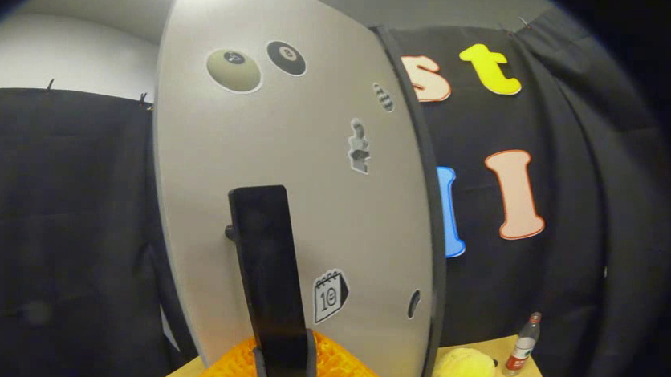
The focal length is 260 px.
Compute the depth of the fuzzy yellow shoe at 461,372 in camera coordinates. (Unit: metres) Use a full sentence. The z-distance from the camera to the fuzzy yellow shoe at 461,372 is 0.410 metres.
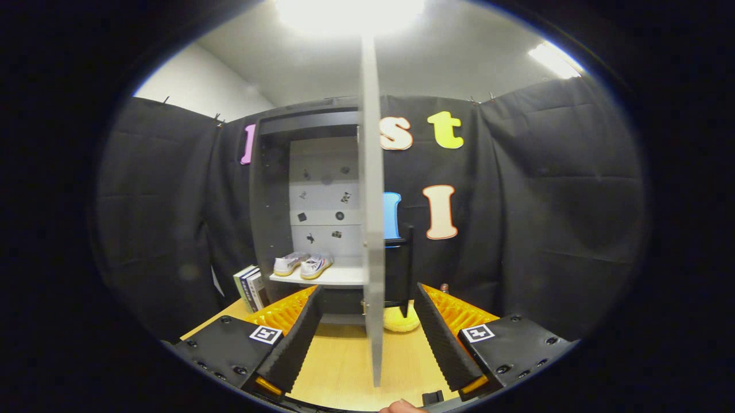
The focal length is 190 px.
Compute the depth of the dark shoe cabinet at 270,189 in camera coordinates. (Unit: metres) Use a full sentence. The z-distance from the camera to the dark shoe cabinet at 270,189 is 0.611 metres.
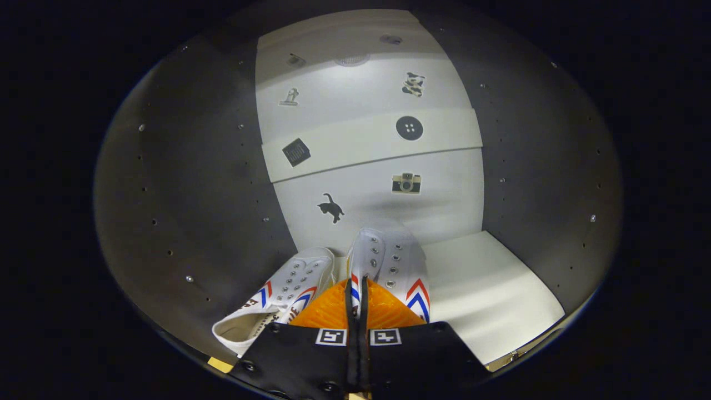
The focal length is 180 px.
Compute the depth of the white back panel at 366,183 in camera coordinates. (Unit: metres) Use a full sentence. The z-distance from the camera to the white back panel at 366,183 is 0.258 metres.
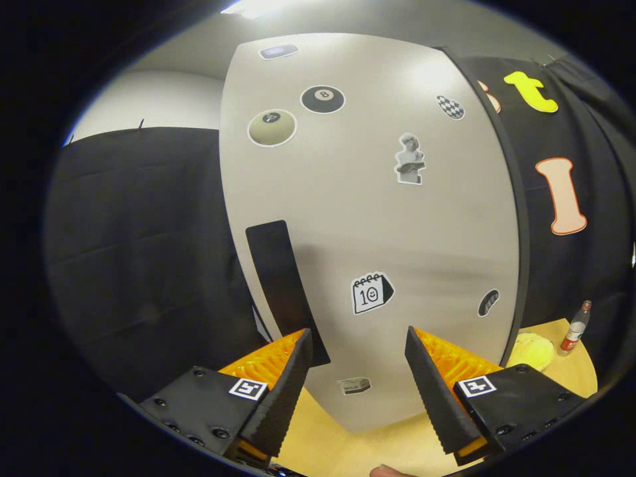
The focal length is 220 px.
Compute the depth of the point at 281,389 in camera coordinates. (Unit: metres) Use a full sentence. The z-distance from the camera to the point at 281,389 is 0.074 metres.
